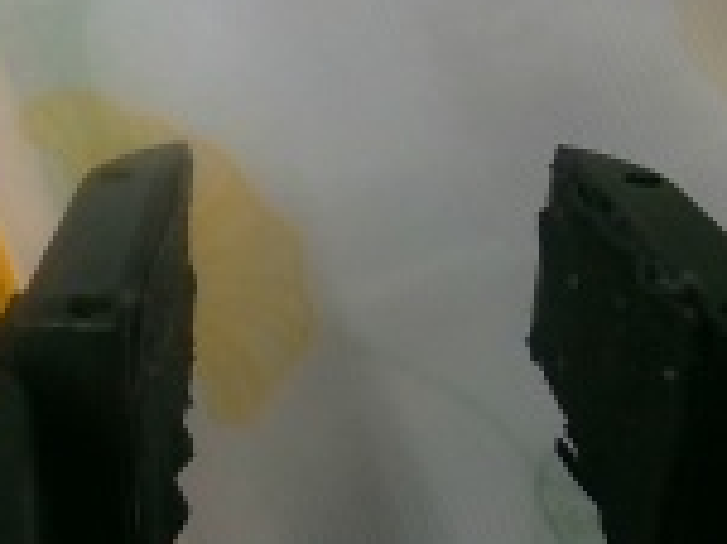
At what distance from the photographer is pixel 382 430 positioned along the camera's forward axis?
0.504ft

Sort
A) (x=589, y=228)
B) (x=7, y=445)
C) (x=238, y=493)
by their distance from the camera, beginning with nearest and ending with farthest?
1. (x=7, y=445)
2. (x=589, y=228)
3. (x=238, y=493)

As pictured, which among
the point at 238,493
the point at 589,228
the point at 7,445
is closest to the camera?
the point at 7,445

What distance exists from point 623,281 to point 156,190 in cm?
4.3

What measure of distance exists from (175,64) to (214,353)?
0.045 metres

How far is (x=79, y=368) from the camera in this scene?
7.4 cm

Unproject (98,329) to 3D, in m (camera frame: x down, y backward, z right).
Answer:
(0.004, -0.074, -0.019)

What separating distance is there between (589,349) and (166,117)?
3.32 inches

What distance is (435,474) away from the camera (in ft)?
0.504

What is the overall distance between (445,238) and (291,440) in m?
0.038

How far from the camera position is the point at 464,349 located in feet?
0.516

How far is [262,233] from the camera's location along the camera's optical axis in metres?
0.156

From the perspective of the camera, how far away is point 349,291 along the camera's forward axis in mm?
156

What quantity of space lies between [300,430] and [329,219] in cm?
3.1

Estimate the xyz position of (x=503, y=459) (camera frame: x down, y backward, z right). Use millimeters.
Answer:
(27, -155, 20)

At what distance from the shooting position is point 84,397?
75 millimetres

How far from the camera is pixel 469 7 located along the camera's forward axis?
0.166 m

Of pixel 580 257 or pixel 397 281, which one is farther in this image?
pixel 397 281

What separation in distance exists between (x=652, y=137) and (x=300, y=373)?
0.066 meters

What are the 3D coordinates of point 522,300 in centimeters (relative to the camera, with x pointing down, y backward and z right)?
(0.4, -16.0, 2.3)

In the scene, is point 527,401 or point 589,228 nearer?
point 589,228

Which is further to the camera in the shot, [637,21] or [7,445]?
[637,21]

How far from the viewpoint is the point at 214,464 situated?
0.490 feet
